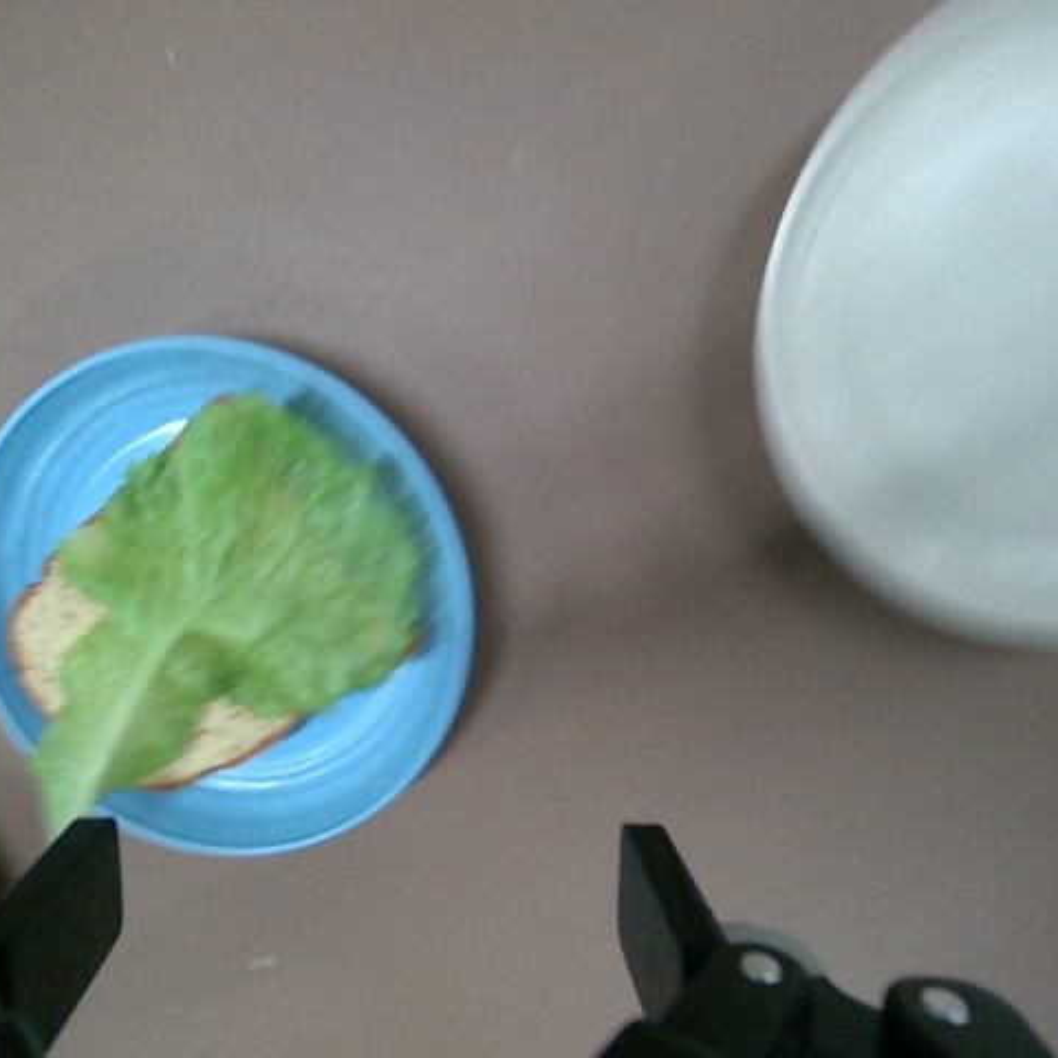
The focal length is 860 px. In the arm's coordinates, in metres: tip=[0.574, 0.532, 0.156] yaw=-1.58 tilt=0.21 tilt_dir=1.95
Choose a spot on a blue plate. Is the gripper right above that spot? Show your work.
Blue plate: pixel (113, 408)
Where the gripper would land: (486, 611)
Error right in the picture ≈ -0.133 m
Error up in the picture ≈ 0.077 m
Picture right, in the arm's axes = (cos(yaw), sin(yaw)) = (cos(-1.58), sin(-1.58)) = (-0.009, -1.000)
Picture up, in the arm's axes = (-sin(yaw), cos(yaw)) = (1.000, -0.009)
Move = error right · picture right + error up · picture up = -0.133 · (-0.009, -1.000) + 0.077 · (1.000, -0.009) = (0.078, 0.132) m
New position = tip + move = (0.574, 0.532) + (0.078, 0.132) = (0.652, 0.664) m
Length of the move = √(0.078² + 0.132²) = 0.153 m
Lined up (within 0.02 m)? 0.153 ≥ 0.02, so no
